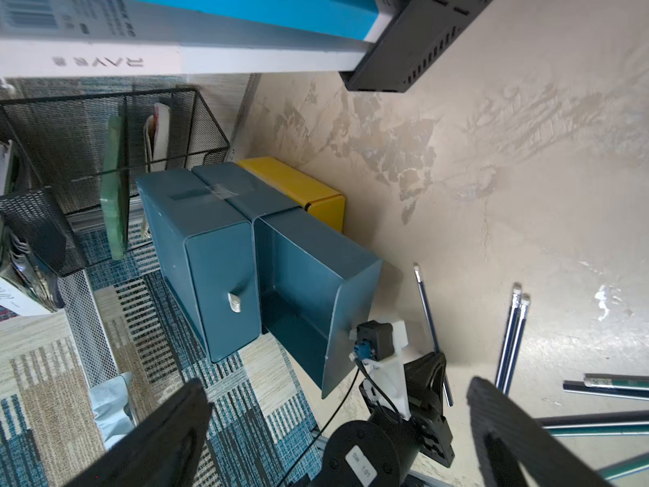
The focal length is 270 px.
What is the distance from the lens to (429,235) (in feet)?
1.053

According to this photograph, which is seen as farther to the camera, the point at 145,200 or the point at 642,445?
the point at 145,200

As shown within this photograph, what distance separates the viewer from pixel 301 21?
0.551 ft

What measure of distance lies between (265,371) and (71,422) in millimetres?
413

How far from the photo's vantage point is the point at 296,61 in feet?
0.678

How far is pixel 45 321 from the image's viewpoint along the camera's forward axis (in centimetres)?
62.8

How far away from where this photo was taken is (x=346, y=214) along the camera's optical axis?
419 mm

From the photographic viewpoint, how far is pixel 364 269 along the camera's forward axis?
0.899ft

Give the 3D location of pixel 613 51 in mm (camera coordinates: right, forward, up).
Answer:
(194, 173, 120)

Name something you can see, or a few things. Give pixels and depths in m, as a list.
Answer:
- yellow bottom drawer [302,185]: 0.414 m

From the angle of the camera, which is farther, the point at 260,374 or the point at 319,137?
the point at 260,374

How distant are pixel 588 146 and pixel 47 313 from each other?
808 millimetres

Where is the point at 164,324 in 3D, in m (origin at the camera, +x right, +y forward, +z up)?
(-0.412, 0.731, -0.195)

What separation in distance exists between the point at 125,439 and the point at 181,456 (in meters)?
0.022

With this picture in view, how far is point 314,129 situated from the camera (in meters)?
0.423

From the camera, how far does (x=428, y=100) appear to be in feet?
0.910

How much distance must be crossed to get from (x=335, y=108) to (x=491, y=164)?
0.219m

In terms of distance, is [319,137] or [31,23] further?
[319,137]
